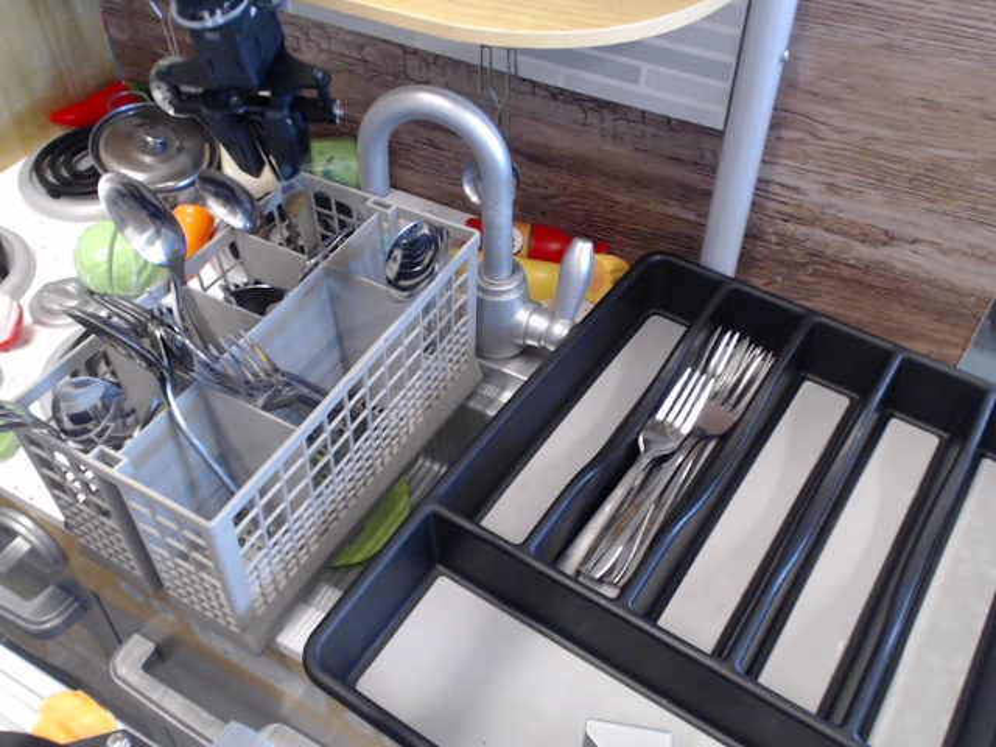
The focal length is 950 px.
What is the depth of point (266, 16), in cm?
50.5
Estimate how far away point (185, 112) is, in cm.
53.6
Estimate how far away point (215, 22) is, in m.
0.463
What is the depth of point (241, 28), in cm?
47.9
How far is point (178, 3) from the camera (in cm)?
46.4
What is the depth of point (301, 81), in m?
0.502
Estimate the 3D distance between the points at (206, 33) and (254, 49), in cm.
2.6
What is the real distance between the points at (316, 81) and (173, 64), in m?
0.086
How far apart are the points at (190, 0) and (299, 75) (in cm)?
6.6
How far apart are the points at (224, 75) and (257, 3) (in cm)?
4.0
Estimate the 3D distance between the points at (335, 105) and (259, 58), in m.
0.046
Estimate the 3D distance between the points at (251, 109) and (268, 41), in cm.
3.8
